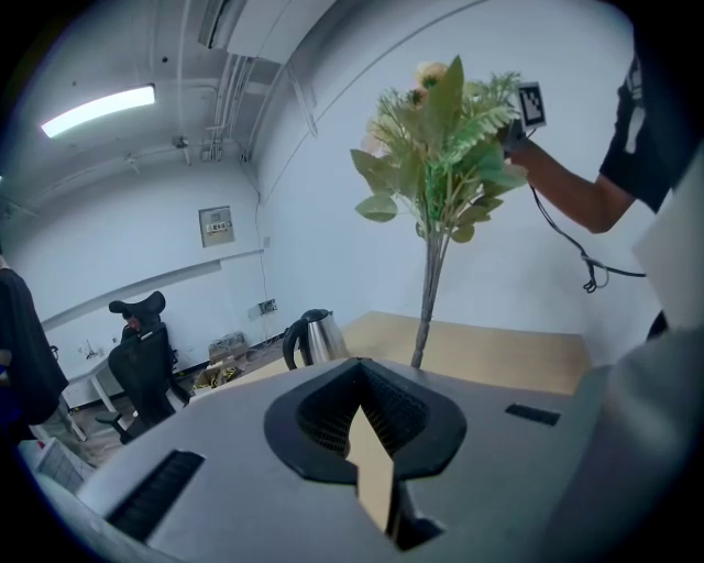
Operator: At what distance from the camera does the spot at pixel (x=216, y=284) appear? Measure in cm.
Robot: I'd estimate 190.4 centimeters.
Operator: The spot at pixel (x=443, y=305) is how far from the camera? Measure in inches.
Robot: Approximately 25.8 inches.
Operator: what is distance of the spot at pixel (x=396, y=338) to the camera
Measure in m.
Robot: About 0.648 meters.
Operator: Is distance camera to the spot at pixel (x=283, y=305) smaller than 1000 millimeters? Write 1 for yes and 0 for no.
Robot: 0
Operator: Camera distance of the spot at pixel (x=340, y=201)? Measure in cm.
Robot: The depth is 94.7 centimeters.
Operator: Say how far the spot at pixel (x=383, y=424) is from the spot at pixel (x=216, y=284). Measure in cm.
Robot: Looks like 266.1 centimeters.
